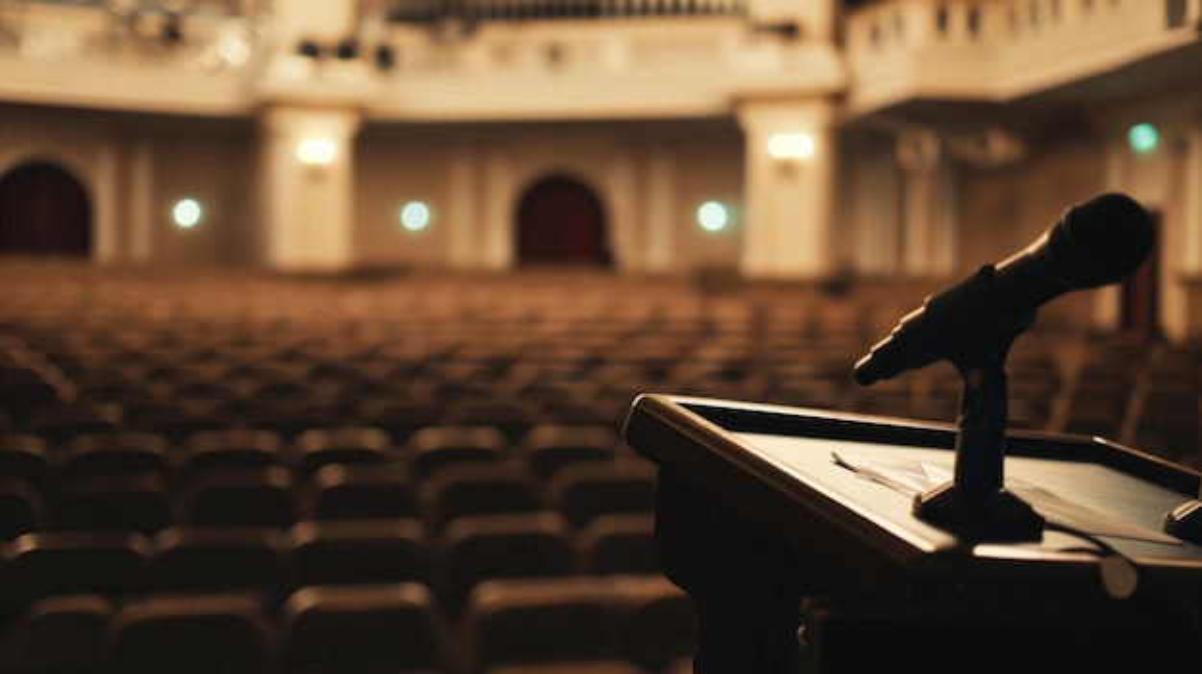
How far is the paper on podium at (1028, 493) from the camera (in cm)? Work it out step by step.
Edges: (837, 464), (1189, 543)
Actual size across the view ≈ 33.3 cm
Size in the image = √((1189 − 837)² + (543 − 464)²) = 361 px
Focal length ≈ 1280 px
Distance = focal length × actual size ÷ size in the image = 1280 × 33.3 ÷ 361 = 118.1 cm
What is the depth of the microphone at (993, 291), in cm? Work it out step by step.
Edges: (859, 384), (1147, 212)
Actual size across the view ≈ 23.8 cm
Size in the image = √((1147 − 859)² + (384 − 212)²) = 335 px
Distance = focal length × actual size ÷ size in the image = 1280 × 23.8 ÷ 335 = 90.9 cm
